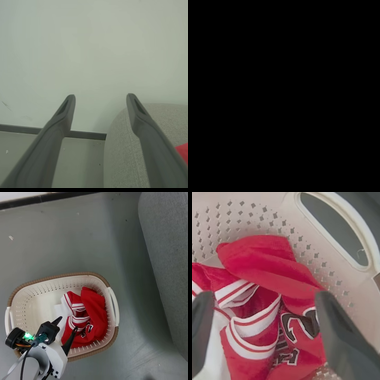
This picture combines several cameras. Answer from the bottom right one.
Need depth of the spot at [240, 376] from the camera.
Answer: 0.243 metres
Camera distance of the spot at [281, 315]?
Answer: 0.244 metres
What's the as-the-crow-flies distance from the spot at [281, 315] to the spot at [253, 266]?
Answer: 0.054 metres
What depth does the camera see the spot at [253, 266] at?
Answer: 0.244 metres
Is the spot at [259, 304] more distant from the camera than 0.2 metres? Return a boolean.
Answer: true
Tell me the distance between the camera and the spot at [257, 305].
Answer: 0.260 metres
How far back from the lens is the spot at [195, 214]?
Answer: 0.256 metres
